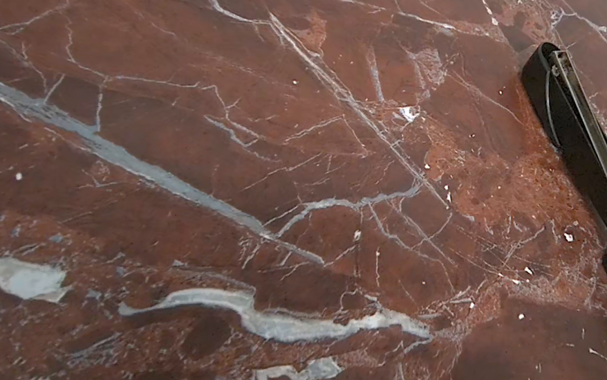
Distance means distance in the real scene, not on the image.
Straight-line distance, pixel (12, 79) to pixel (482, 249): 8.7 inches.
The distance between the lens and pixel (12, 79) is 9.0 inches.
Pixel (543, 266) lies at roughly 9.7 inches from the camera.
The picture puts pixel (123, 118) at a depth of 9.1 inches.
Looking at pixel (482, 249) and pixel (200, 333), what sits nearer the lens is pixel (200, 333).
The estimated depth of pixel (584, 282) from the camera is 9.8 inches.
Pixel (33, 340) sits 7.7 inches from the camera.
